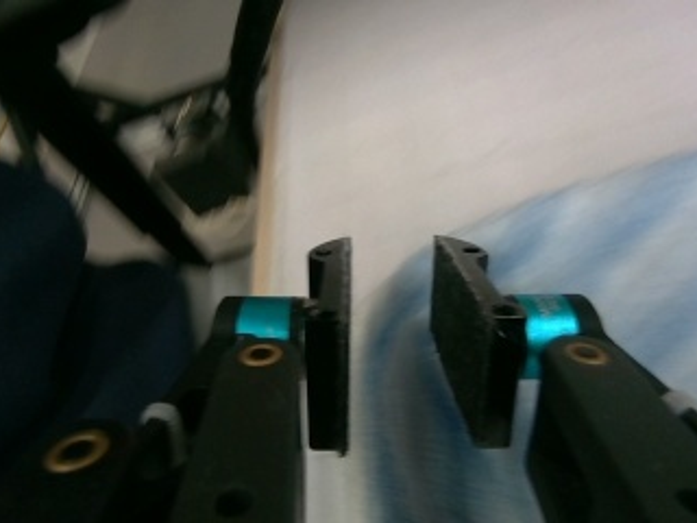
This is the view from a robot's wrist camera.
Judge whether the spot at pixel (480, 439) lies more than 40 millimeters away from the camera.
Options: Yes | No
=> Yes
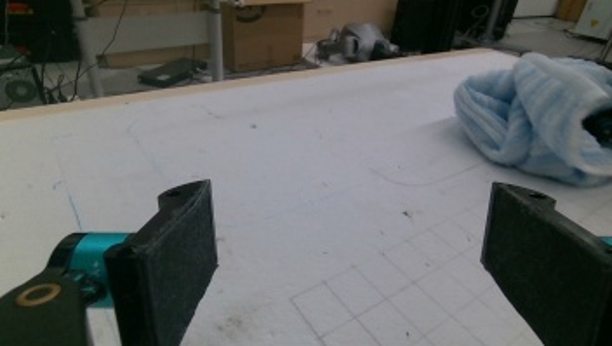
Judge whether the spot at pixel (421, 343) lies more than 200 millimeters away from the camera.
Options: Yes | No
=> No
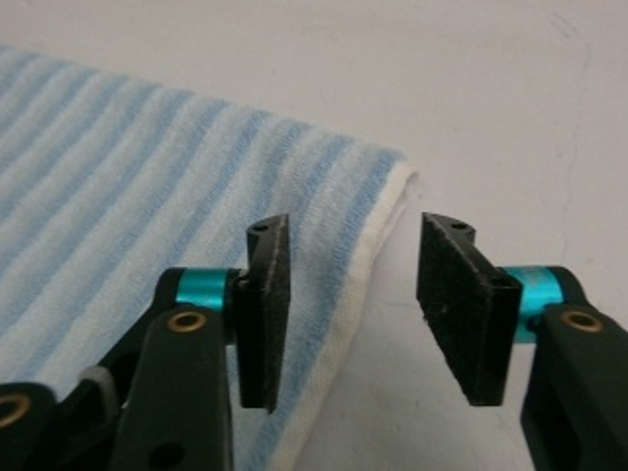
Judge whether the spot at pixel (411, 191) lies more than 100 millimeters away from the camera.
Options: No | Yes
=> Yes
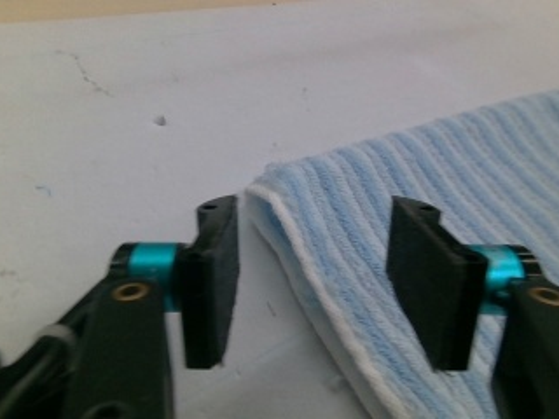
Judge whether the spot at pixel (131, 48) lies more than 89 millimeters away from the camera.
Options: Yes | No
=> Yes
